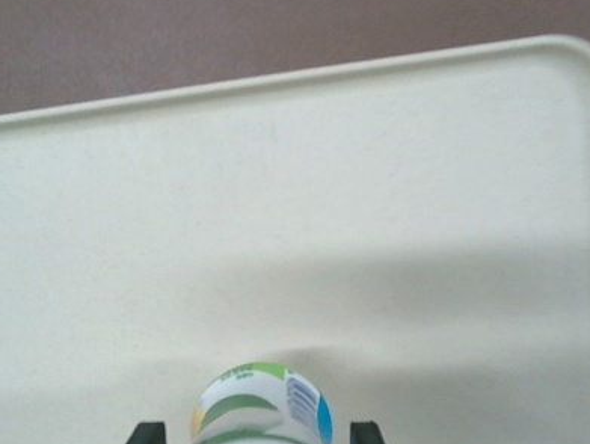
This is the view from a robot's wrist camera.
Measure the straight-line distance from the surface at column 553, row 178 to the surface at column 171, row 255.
Around 17.2 cm, point to point.
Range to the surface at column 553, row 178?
25.4 cm.
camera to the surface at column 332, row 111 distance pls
The depth is 25.5 cm.
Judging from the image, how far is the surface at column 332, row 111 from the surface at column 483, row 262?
Somewhere around 9.4 cm.
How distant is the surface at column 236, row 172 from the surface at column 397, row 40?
About 9.0 cm, straight-line.
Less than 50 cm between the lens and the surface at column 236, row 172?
Yes
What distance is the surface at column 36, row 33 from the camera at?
About 25.7 cm from the camera.
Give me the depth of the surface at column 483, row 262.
Estimated at 25.8 cm.
